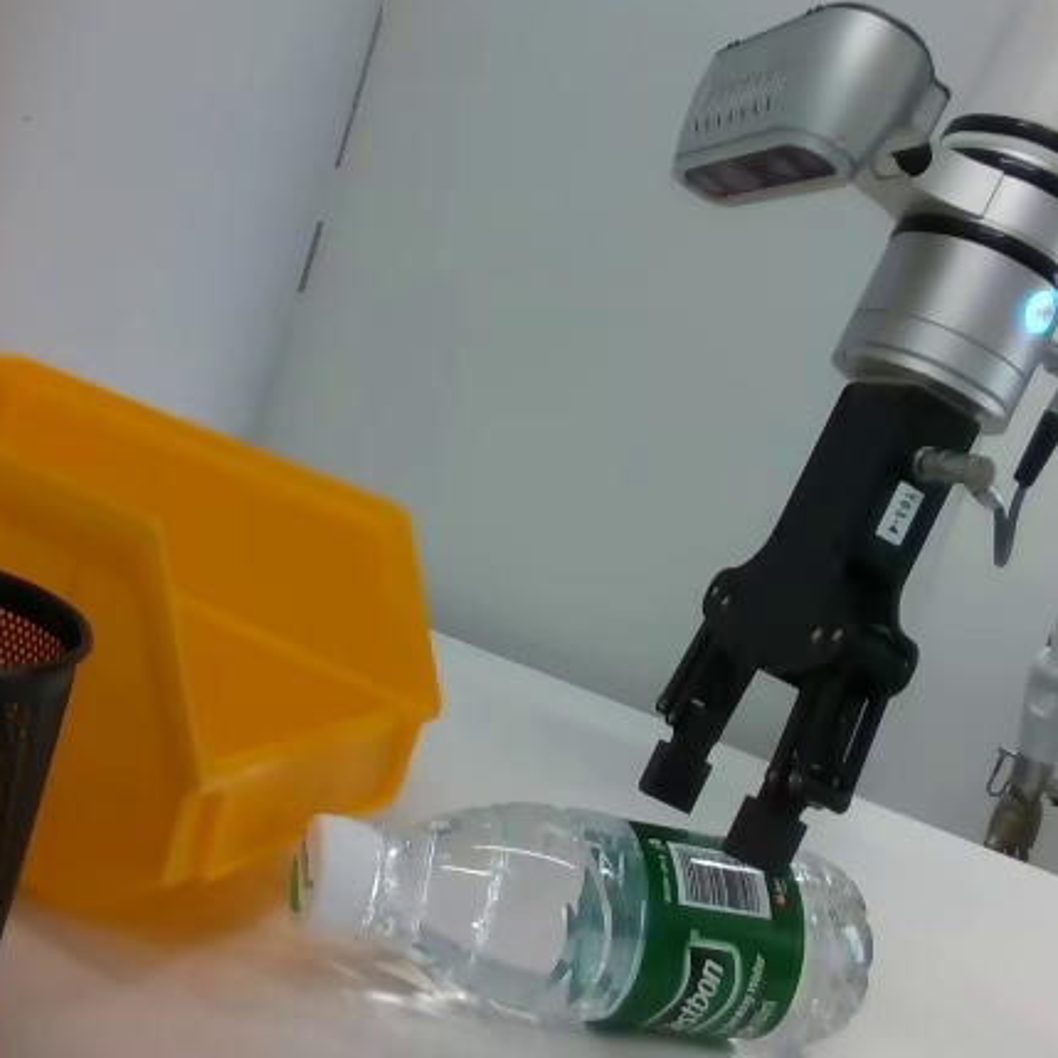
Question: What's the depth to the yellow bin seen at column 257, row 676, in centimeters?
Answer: 53.2 centimeters

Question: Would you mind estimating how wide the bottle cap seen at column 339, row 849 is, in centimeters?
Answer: 2.3 centimeters

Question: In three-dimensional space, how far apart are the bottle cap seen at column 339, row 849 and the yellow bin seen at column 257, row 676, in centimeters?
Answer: 11.9 centimeters

